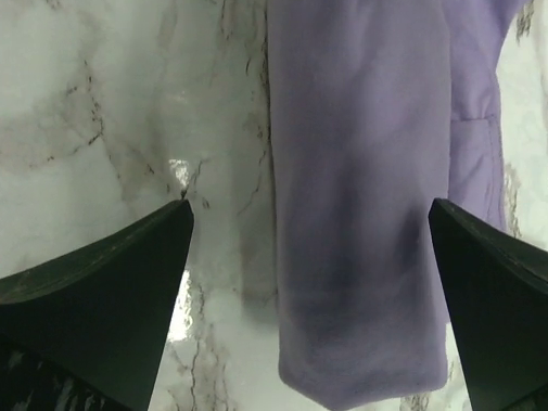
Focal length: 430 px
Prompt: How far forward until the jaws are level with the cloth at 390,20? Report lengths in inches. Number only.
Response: 2.0

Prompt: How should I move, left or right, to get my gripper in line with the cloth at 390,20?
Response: right

